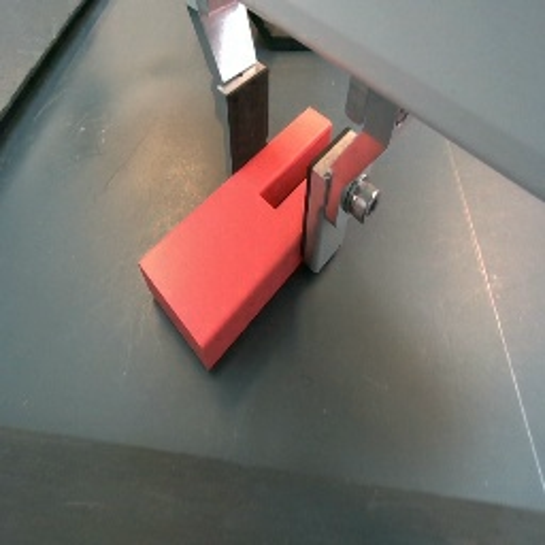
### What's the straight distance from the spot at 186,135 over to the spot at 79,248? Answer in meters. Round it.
0.07

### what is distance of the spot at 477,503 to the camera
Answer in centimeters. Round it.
10

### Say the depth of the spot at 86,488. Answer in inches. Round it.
3

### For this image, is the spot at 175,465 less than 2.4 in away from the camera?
no

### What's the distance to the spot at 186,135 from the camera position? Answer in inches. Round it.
7

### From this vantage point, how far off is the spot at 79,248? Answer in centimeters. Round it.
15

